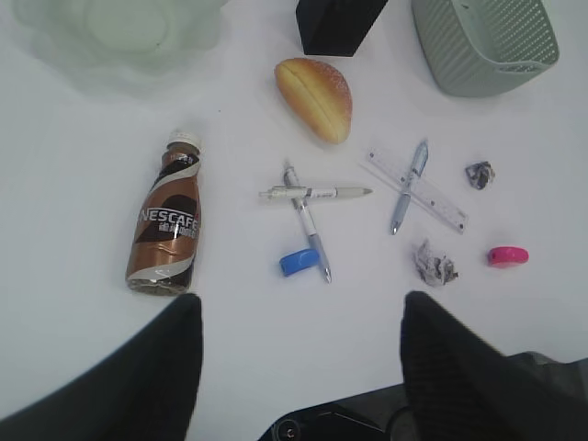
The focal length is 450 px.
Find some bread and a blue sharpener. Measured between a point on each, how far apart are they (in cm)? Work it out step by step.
Bread: pixel (315, 89), depth: about 51.0 cm
Blue sharpener: pixel (303, 259), depth: about 45.5 cm
Gap in the image plane: about 18.6 cm
Depth gap = 51.0 - 45.5 = 5.5 cm
Total distance = sqrt(gap in the image plane^2 + depth gap^2) = sqrt(18.6^2 + 5.5^2) = 19.4 cm
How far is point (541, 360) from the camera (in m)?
0.534
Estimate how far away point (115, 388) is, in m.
0.075
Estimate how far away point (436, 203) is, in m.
0.575
